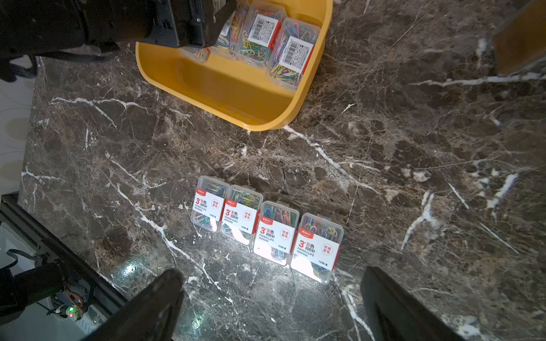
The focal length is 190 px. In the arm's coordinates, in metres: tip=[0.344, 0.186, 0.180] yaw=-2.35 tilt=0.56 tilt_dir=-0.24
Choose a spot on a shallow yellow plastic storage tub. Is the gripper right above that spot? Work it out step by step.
Shallow yellow plastic storage tub: at (230, 88)
Going straight down, the gripper lands at: (310, 213)
Gap right in the picture ≈ -0.120 m
Gap up in the picture ≈ 0.166 m
Picture right, in the arm's axes = (cos(yaw), sin(yaw)) = (cos(-2.35), sin(-2.35)) = (-0.703, -0.711)
Picture up, in the arm's axes = (-sin(yaw), cos(yaw)) = (0.711, -0.703)
Move = gap right × picture right + gap up × picture up = -0.120 × (-0.703, -0.711) + 0.166 × (0.711, -0.703) = (0.202, -0.031) m
New position = tip + move = (0.344, 0.186) + (0.202, -0.031) = (0.546, 0.155) m
Distance to move = √(0.202² + (-0.031)²) = 0.204 m
Lined up (within 0.02 m)? 0.204 ≥ 0.02, so no
